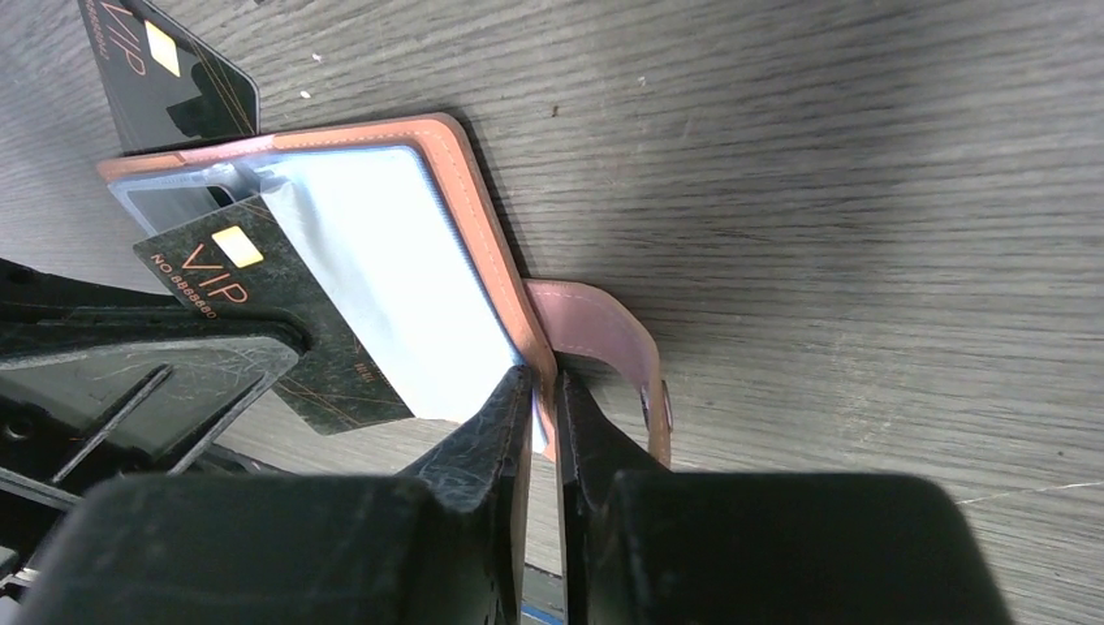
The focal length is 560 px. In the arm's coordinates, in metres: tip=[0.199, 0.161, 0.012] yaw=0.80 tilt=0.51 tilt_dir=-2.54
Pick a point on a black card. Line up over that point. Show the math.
Black card: at (224, 259)
Spot straight below the gripper: (550, 369)
Gap right in the picture ≈ -0.092 m
Gap up in the picture ≈ 0.017 m
Picture right, in the arm's axes = (cos(yaw), sin(yaw)) = (cos(0.80), sin(0.80)) = (0.697, 0.717)
Picture up, in the arm's axes = (-sin(yaw), cos(yaw)) = (-0.717, 0.697)
Move = gap right · picture right + gap up · picture up = -0.092 · (0.697, 0.717) + 0.017 · (-0.717, 0.697) = (-0.076, -0.054) m
New position = tip + move = (0.199, 0.161) + (-0.076, -0.054) = (0.123, 0.107) m
Length of the move = √((-0.076)² + (-0.054)²) = 0.093 m
Lined up before moving (within 0.02 m)? 0.093 ≥ 0.02, so no
